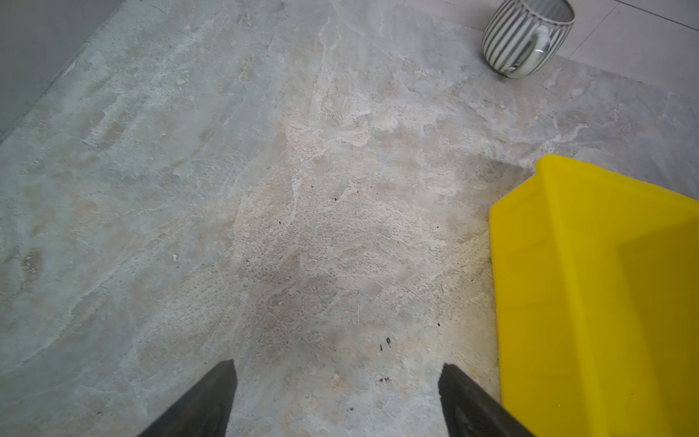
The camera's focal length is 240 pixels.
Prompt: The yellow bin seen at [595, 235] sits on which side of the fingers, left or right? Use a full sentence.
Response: From the hand's current position, the yellow bin is to the right.

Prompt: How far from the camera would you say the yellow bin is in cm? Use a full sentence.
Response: Looking through the camera, the yellow bin is about 26.9 centimeters away.

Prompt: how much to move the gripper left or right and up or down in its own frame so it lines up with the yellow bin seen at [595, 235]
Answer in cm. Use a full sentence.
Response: To line the gripper up with the yellow bin seen at [595, 235] in its own frame, it should move 28.4 centimeters to the right and 4.0 centimeters down.

